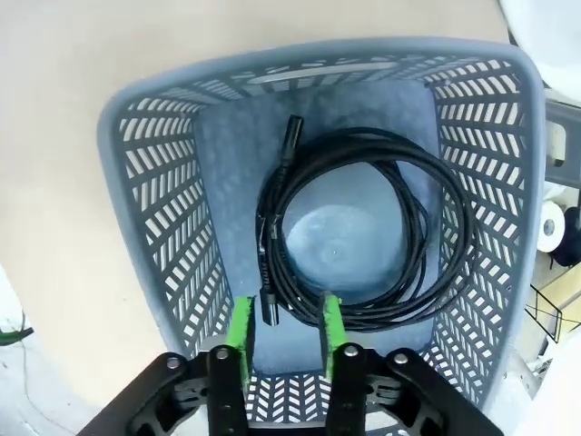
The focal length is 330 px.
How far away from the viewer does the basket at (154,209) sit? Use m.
0.173
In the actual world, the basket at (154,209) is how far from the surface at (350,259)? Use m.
0.182
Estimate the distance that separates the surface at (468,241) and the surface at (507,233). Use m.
0.046
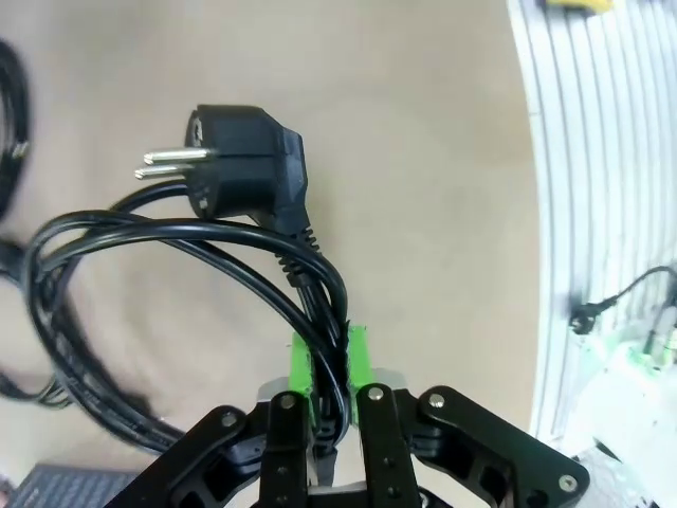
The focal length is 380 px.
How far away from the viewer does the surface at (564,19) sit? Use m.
0.319
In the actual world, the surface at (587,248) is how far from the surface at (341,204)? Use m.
0.354
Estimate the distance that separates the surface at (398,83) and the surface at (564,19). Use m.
0.302
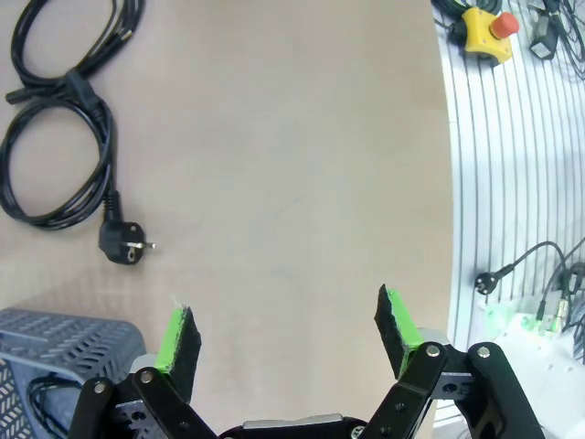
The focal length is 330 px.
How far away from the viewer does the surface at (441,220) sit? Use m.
0.309
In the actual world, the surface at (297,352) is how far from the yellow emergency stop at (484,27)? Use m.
0.532
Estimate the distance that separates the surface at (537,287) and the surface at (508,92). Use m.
0.354
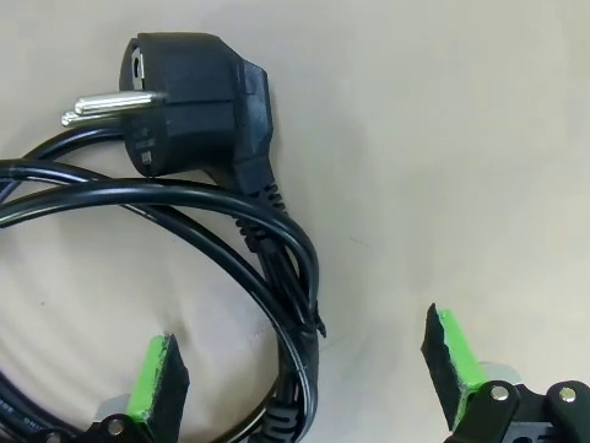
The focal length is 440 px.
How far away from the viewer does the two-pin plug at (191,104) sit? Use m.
0.103
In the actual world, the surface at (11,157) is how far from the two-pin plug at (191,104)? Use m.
0.080
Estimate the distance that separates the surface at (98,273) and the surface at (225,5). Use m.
0.100
